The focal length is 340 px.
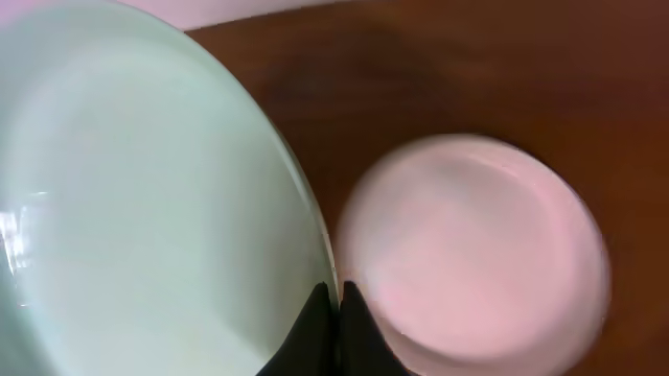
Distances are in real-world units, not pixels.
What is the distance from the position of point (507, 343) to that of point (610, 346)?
0.073 meters

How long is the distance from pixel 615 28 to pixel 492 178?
0.187 m

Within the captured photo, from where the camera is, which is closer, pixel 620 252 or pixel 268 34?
pixel 620 252

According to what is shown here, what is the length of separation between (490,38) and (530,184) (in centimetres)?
14.8

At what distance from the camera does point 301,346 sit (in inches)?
2.39

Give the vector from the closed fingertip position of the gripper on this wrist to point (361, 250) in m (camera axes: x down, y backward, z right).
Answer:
(0.016, -0.179, 0.024)

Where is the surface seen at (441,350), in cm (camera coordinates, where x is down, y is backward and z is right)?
(12.4, -25.6, 8.4)

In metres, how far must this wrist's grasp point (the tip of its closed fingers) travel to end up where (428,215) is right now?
0.199

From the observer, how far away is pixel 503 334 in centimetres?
25.0

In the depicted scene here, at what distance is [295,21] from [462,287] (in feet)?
0.988

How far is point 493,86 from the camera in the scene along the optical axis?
306 millimetres

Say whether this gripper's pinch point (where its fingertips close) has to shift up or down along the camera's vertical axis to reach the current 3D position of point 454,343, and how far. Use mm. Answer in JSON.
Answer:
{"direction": "down", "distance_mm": 84}

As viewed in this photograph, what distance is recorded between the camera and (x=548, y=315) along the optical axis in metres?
0.246

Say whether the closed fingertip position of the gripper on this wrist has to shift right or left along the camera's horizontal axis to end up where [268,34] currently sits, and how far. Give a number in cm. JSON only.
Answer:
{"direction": "left", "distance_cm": 6.6}

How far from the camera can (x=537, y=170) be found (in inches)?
10.47

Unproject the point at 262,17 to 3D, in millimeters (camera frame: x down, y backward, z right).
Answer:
(-180, -359, -73)

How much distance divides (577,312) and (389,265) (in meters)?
0.138

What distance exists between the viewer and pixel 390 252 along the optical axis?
0.903ft

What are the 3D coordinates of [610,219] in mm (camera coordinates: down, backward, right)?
(26, -265, 220)

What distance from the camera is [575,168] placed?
0.911ft

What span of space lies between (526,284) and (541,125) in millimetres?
136

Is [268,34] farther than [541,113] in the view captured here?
Yes

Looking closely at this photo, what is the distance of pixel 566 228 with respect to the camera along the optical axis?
257 mm

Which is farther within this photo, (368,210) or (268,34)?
(268,34)

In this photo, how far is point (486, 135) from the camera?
0.295 metres
